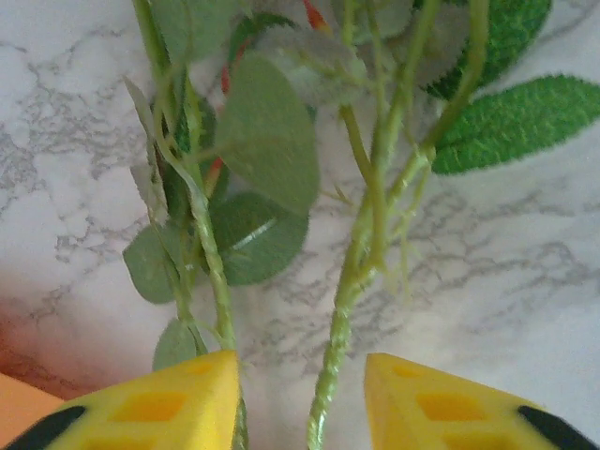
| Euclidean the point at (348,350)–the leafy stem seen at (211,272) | 5.3 centimetres |
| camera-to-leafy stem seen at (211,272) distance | 12.2 centimetres |
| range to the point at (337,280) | 12.2 centimetres |
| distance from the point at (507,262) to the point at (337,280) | 5.1 centimetres |
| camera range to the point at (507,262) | 10.7 centimetres |
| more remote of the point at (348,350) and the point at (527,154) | the point at (348,350) |
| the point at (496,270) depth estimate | 10.8 centimetres |
